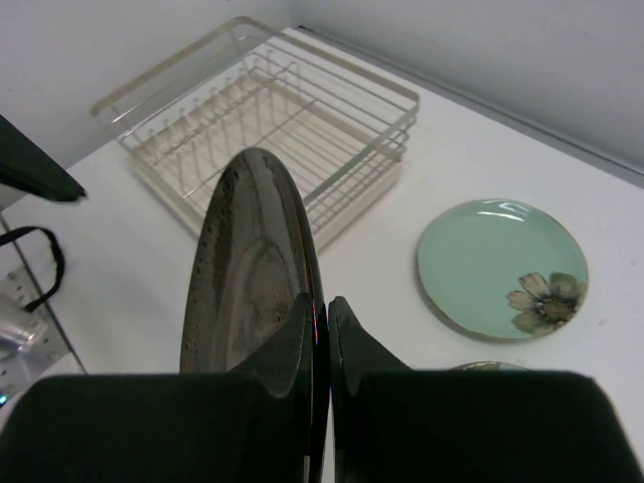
From the camera's point of view, which is nearer: the spot at pixel (x=105, y=29) or the brown plate at (x=247, y=262)? If it isn't there, say missing. The brown plate at (x=247, y=262)
please estimate depth for the spot at pixel (x=49, y=179) 14.3 cm
